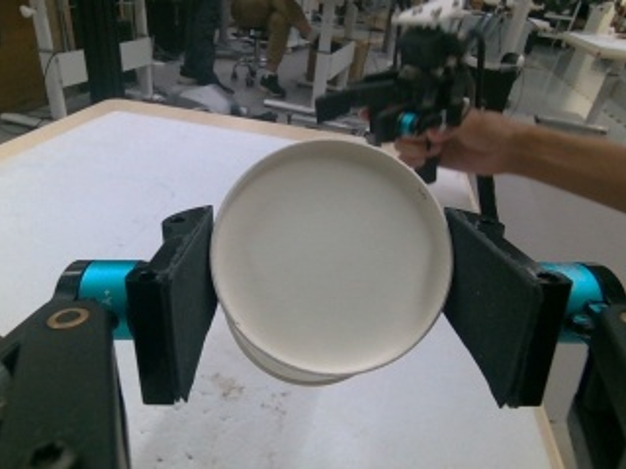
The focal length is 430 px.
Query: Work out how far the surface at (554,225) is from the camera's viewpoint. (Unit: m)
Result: 2.098 m
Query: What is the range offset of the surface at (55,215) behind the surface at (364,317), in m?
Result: 0.272 m
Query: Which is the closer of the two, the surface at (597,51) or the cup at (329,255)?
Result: the cup at (329,255)
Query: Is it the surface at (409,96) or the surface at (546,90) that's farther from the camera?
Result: the surface at (546,90)
